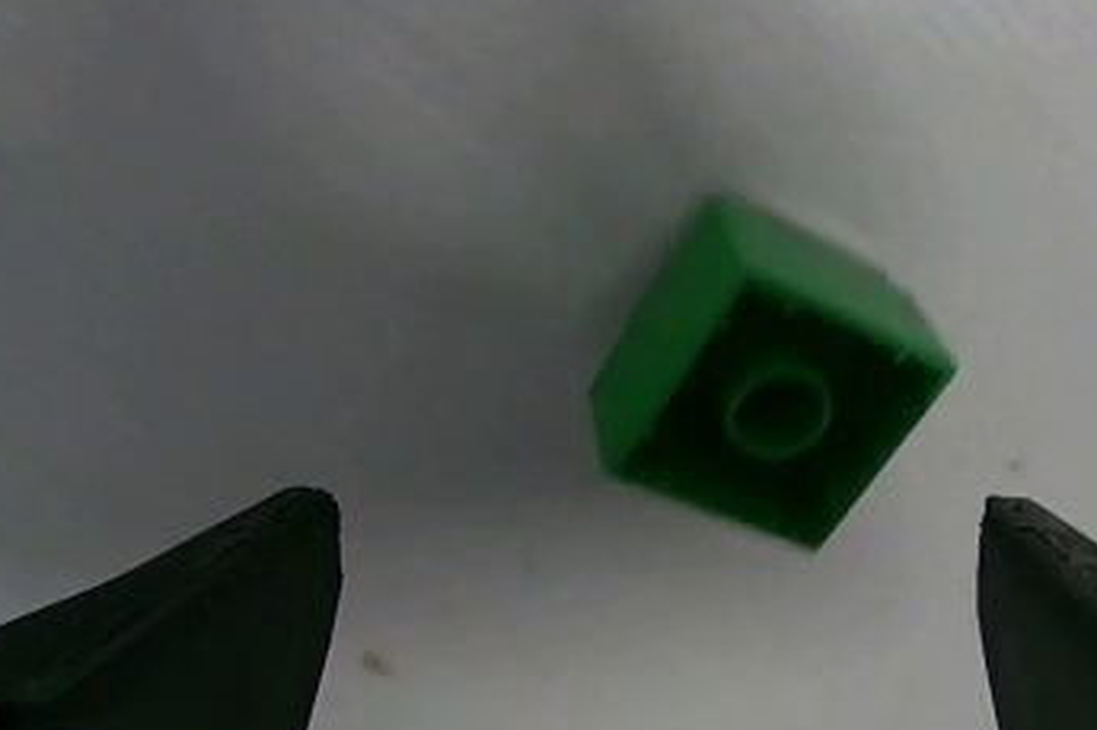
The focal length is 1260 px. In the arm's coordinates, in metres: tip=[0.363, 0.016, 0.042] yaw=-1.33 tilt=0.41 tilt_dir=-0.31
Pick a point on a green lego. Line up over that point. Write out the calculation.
Green lego: at (766, 377)
Spot straight below the gripper: (645, 501)
Gap right in the picture: about 0.015 m
Gap up in the picture: about 0.015 m
Picture right, in the arm's axes = (cos(yaw), sin(yaw)) = (cos(-1.33), sin(-1.33)) = (0.238, -0.971)
Picture up, in the arm's axes = (-sin(yaw), cos(yaw)) = (0.971, 0.238)
Move = gap right * picture right + gap up * picture up = 0.015 * (0.238, -0.971) + 0.015 * (0.971, 0.238) = (0.018, -0.011) m
Goal = tip + move = (0.363, 0.016) + (0.018, -0.011) = (0.381, 0.005) m
Distance to move = sqrt(0.018^2 + (-0.011)^2) = 0.021 m
Lined up to begin with (within 0.02 m)? 0.021 >= 0.02, so no
